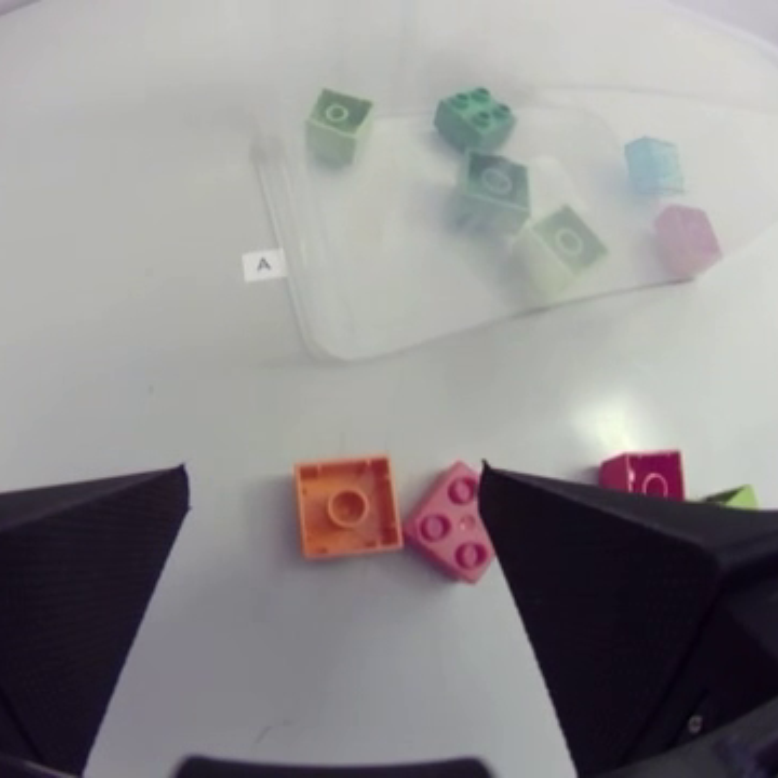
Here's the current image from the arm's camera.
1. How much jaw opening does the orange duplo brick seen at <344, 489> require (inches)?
1.2in
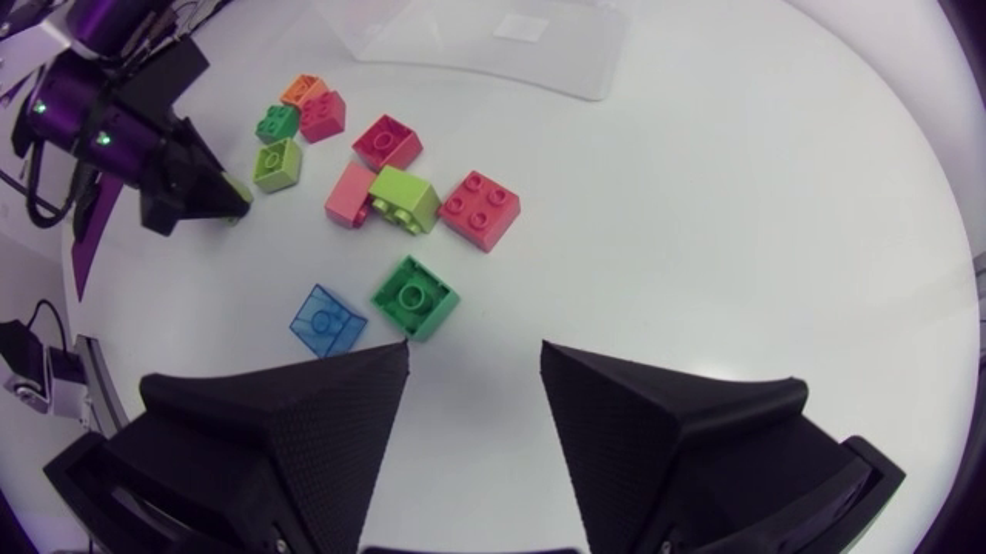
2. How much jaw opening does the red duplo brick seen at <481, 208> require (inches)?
1.4in
